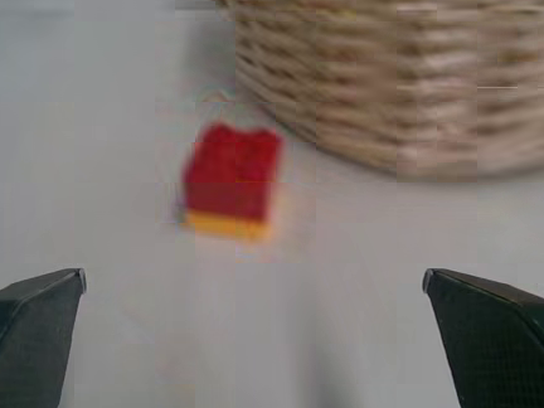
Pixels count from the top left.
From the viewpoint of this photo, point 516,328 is 7.4 centimeters away.
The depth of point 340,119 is 20.7 centimeters.
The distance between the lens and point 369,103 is 19.7 centimeters.
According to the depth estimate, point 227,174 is 18.2 centimeters from the camera.
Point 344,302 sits 17.1 centimeters from the camera.
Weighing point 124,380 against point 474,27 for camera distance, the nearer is point 124,380.
